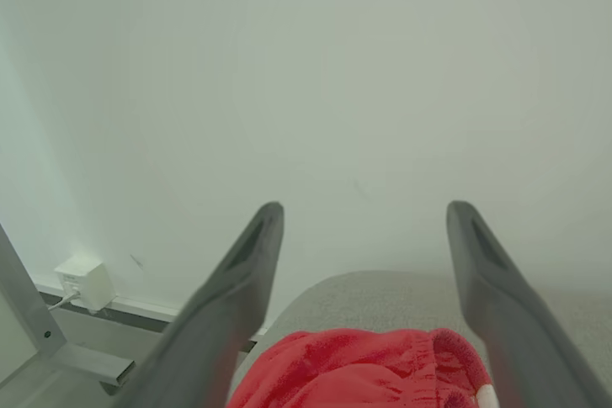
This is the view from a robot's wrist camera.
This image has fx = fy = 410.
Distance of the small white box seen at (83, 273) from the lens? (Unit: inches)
32.1 inches
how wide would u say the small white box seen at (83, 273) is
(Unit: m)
0.099 meters
